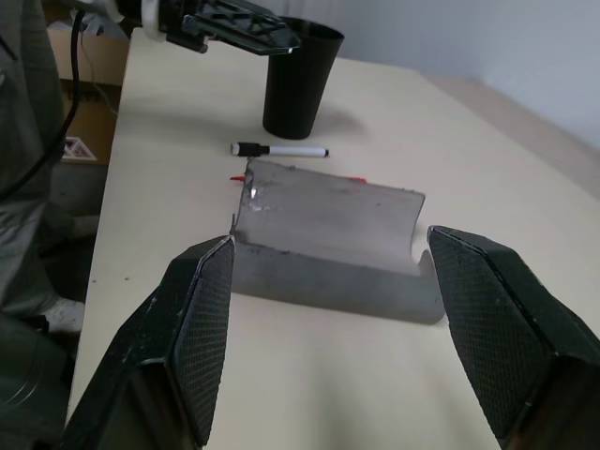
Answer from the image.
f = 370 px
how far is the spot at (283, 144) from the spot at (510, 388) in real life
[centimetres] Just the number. 38.0
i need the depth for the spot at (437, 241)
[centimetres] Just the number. 9.7
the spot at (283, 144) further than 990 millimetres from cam no
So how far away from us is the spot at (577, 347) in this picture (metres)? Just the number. 0.057
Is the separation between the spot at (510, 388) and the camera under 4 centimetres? no
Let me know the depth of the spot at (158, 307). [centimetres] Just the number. 6.6
